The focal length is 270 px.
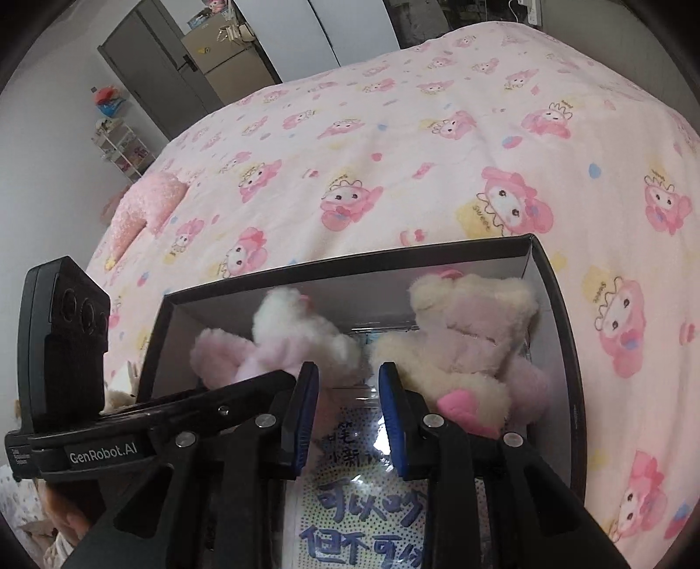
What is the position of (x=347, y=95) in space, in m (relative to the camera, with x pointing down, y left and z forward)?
(-0.473, -0.002, 0.494)

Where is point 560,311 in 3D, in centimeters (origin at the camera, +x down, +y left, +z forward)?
(0.6, -10.4, 10.0)

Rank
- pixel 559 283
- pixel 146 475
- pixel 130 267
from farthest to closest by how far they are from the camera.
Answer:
1. pixel 130 267
2. pixel 559 283
3. pixel 146 475

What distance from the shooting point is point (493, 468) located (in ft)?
0.198

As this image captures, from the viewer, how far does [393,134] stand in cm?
34.6

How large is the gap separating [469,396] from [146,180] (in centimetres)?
76.6

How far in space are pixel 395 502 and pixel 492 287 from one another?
0.472 feet

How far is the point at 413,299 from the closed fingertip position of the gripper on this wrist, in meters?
0.058

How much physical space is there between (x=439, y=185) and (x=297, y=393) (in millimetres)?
250

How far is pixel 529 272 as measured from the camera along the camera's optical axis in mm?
135

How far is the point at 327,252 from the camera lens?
0.924 feet

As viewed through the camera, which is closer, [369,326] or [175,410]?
[175,410]

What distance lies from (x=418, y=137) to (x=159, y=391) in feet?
1.417

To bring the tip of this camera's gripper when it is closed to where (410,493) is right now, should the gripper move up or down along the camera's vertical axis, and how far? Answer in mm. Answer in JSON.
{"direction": "down", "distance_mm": 85}

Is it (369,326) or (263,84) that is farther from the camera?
(263,84)

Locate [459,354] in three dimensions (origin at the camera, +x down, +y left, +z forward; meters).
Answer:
(0.025, -0.052, 0.114)

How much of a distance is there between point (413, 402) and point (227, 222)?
38.5 cm

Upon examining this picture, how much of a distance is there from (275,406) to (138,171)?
2.647m

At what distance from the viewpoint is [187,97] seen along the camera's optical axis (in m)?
1.612

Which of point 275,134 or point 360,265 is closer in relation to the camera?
point 360,265

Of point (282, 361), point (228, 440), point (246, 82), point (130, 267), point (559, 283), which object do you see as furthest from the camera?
point (246, 82)

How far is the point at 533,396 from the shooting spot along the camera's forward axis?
11.3 cm

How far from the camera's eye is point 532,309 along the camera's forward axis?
11.5 centimetres

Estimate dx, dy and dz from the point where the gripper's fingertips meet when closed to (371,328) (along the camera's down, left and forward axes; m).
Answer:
(-0.013, -0.019, 0.085)

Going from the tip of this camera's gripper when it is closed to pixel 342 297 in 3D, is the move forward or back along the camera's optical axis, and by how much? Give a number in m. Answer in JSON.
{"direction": "forward", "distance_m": 0.059}

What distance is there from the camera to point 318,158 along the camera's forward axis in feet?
1.213

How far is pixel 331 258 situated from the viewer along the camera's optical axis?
15.9 centimetres
